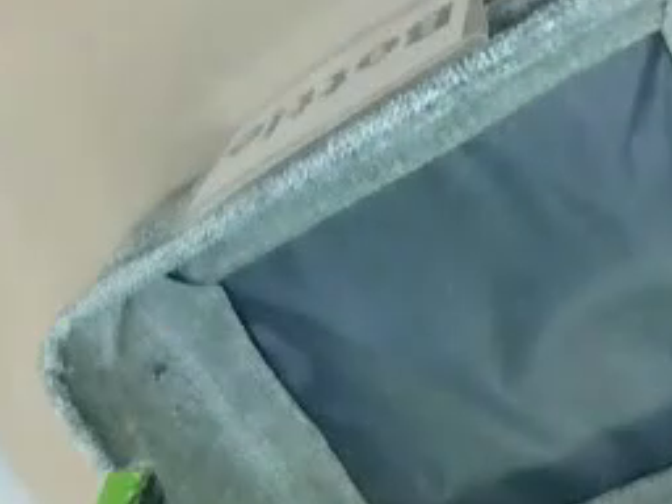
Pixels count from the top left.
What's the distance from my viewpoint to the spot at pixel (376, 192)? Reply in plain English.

The camera sees the spot at pixel (376, 192) at a depth of 360 mm.

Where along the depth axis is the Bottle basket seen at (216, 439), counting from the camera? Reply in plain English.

From the viewpoint of this photo, the Bottle basket seen at (216, 439) is 403 mm away.

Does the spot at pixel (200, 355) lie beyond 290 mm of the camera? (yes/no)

yes

